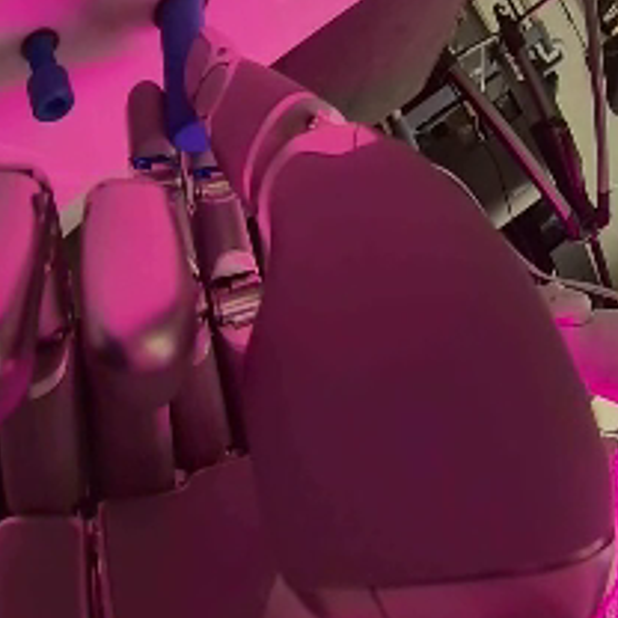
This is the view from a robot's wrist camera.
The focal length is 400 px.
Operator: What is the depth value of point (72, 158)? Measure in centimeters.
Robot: 16.4 cm
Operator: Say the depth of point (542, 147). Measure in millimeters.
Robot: 671 mm
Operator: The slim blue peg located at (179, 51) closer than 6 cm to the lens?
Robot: no
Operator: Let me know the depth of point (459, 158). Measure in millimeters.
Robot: 1465 mm
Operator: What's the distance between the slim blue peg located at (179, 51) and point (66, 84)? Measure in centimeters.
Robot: 3.8 cm
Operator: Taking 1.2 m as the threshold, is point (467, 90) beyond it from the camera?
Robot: no
